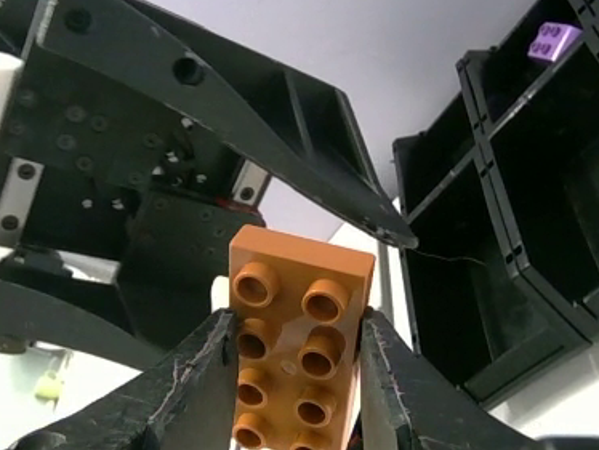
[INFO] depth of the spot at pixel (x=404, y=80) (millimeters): 734
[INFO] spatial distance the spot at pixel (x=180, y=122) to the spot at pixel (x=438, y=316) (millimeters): 353
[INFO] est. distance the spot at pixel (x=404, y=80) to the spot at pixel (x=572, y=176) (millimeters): 280
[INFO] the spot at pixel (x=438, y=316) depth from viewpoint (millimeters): 521
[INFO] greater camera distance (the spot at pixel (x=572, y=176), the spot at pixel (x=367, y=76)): spot at pixel (x=367, y=76)
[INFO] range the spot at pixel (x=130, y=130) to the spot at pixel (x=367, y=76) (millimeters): 551
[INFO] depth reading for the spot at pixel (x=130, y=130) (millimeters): 214
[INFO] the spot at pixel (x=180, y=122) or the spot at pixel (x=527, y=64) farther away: spot at pixel (x=527, y=64)
